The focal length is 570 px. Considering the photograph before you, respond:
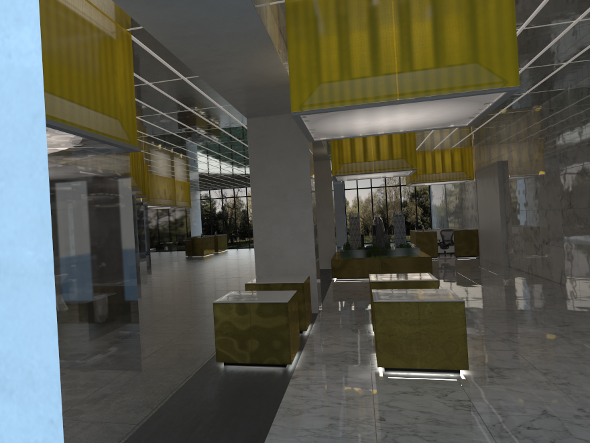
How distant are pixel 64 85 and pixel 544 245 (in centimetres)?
1926

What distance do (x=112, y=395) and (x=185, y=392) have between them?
1.10 meters

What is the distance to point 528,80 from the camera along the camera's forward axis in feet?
57.0

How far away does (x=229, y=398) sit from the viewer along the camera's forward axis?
27.0 ft

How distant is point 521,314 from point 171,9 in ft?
37.5

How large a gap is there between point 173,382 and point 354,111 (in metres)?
5.15

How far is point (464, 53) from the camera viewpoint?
893 centimetres

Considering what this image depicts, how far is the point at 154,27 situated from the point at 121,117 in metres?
1.72

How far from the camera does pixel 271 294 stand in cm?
1082

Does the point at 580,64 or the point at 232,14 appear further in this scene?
the point at 580,64

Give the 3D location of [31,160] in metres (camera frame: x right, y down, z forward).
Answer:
(-0.39, -0.09, 0.81)

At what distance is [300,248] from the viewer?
15.9 meters

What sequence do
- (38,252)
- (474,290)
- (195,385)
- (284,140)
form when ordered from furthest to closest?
(474,290)
(284,140)
(195,385)
(38,252)

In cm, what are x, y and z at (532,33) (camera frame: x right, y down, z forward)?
(448, -367, 1273)

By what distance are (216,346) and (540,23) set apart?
27.8 ft

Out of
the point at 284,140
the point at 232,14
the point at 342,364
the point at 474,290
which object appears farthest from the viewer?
the point at 474,290

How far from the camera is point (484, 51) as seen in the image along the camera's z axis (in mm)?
8907

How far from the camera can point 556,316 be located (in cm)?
1485

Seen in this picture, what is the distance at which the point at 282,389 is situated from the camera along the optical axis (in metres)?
8.71

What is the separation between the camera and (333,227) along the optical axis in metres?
29.6

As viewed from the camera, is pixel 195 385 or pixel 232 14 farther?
pixel 195 385

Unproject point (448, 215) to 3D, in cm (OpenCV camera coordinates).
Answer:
(1041, -39, 4445)

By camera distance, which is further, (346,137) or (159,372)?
(346,137)
